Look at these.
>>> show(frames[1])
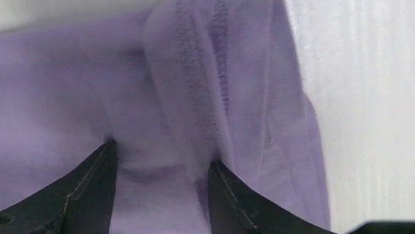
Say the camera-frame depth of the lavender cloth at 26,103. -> 133 millimeters
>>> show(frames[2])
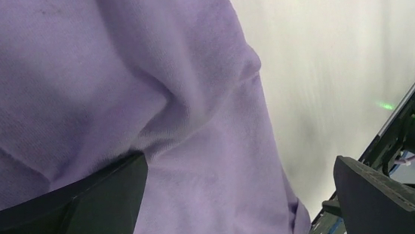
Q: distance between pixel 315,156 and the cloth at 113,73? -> 208 millimeters
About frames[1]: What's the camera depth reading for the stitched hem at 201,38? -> 122 millimeters
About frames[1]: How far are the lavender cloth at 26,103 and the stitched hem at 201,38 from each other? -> 74 millimeters
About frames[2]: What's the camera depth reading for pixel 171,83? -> 136 millimeters
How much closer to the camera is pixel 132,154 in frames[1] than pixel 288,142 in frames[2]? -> 94 millimeters
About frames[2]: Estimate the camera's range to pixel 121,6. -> 116 millimeters
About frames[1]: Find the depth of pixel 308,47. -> 141 millimeters
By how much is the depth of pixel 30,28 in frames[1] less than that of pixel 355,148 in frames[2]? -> 219 millimeters
